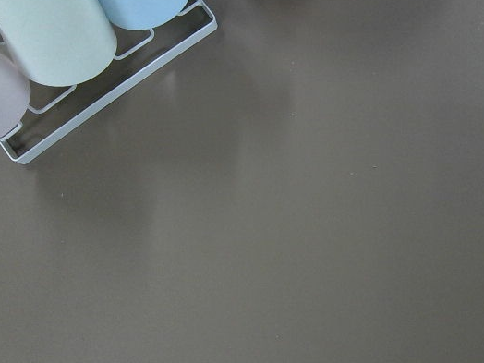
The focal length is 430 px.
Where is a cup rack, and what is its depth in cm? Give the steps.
Pixel: (56, 109)
Endpoints: (0, 144), (202, 0)
Apparent size = √((202 - 0)² + (144 - 0)²) = 248 px
True size ≈ 23.1 cm
Depth = focal length · true size / apparent size = 430 · 23.1 / 248 = 40.1 cm
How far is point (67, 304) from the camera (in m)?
0.37
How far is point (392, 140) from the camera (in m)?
0.40
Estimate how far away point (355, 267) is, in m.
0.38
